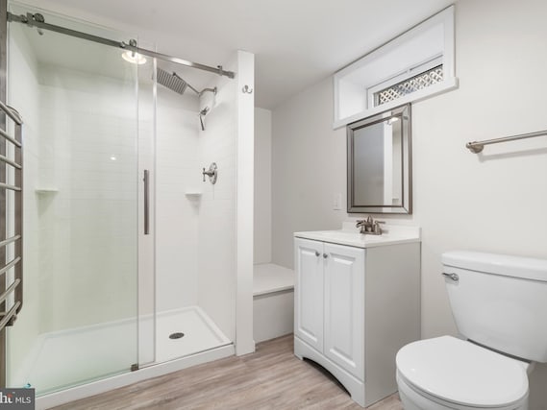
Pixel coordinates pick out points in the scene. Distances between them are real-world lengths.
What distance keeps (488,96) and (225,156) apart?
171cm

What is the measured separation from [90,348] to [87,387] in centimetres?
21

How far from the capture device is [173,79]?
2.31 meters

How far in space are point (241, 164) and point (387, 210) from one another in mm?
1077

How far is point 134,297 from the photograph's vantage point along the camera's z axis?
179cm

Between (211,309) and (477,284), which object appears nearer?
(477,284)

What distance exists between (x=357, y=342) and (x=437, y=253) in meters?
0.70

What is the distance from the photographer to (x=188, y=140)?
281cm

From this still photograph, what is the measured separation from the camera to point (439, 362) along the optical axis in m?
1.07

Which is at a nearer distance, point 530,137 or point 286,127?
point 530,137

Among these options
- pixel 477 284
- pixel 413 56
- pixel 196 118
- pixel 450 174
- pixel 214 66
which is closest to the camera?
pixel 477 284

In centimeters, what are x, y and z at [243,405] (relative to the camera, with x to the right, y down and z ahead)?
(-16, 106, 148)

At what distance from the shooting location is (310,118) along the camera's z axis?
263 centimetres

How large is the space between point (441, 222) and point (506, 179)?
380mm

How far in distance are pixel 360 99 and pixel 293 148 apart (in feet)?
2.65

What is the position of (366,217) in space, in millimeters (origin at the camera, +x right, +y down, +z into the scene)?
(704, 94, 2089)

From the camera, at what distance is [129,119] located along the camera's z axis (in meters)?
1.77

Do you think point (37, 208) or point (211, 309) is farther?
point (211, 309)

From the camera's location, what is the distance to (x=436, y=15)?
5.28ft

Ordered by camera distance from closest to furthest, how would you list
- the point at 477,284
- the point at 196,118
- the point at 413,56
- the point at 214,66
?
1. the point at 477,284
2. the point at 413,56
3. the point at 214,66
4. the point at 196,118

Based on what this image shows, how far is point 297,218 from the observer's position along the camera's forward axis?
281cm

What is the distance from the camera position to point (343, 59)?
83.6 inches

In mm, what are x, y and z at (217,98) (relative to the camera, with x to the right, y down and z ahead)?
(-474, -909, 2373)
